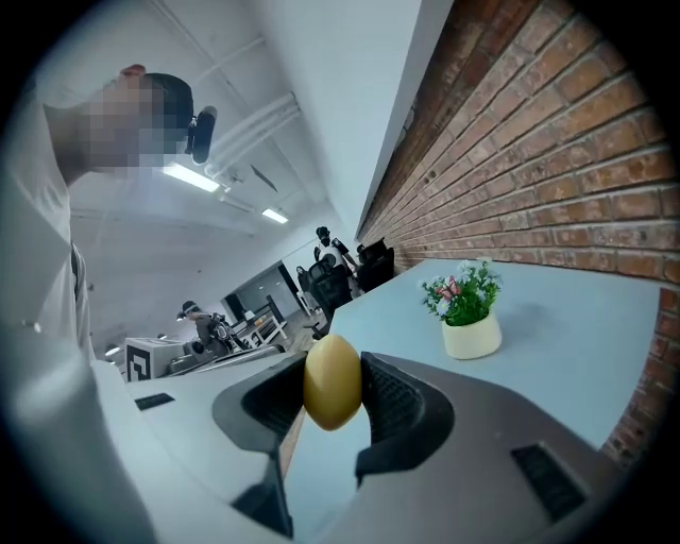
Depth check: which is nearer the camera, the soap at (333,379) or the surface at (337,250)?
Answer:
soap at (333,379)
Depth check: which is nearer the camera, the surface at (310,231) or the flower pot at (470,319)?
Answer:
flower pot at (470,319)
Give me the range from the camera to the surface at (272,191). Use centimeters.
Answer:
267.5
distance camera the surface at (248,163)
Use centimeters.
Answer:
194.8
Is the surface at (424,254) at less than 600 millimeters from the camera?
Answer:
No.
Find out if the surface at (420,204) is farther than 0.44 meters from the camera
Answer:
Yes.
